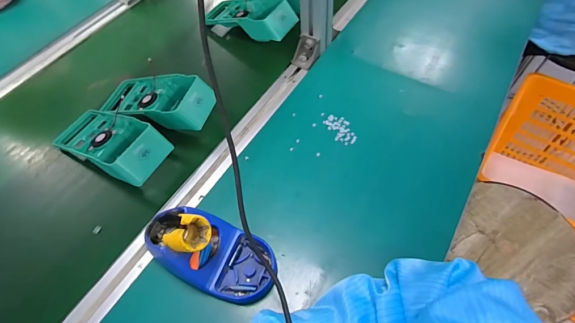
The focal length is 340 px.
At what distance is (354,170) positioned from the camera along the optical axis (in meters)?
0.466

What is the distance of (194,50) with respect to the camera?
0.645 meters

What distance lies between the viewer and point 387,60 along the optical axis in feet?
1.951

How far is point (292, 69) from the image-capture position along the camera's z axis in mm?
601

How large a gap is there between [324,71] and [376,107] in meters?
0.116

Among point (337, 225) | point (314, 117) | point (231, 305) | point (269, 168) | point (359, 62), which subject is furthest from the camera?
point (359, 62)

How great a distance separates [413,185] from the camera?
0.433 metres

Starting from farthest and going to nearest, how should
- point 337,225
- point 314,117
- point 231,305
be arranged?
point 314,117 → point 337,225 → point 231,305

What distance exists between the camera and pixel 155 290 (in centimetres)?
39.4

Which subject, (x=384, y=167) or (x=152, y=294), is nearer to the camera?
(x=152, y=294)

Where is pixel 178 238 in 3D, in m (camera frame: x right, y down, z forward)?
(-0.107, 0.076, 0.331)

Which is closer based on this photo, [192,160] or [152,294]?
[152,294]

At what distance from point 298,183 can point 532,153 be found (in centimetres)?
116.5

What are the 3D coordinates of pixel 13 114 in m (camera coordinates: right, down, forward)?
(-0.502, -0.087, 0.615)

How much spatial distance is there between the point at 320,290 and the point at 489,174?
1.141 m

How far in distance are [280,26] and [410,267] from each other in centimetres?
47.0

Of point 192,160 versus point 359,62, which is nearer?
point 192,160

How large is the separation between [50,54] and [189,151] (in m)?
0.397

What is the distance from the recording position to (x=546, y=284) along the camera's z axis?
0.625 m

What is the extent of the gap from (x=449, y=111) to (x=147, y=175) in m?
0.451

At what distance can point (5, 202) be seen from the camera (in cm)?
46.7

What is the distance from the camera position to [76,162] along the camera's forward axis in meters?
0.514

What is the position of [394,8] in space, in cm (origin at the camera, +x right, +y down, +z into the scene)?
(21.3, -30.5, 67.0)
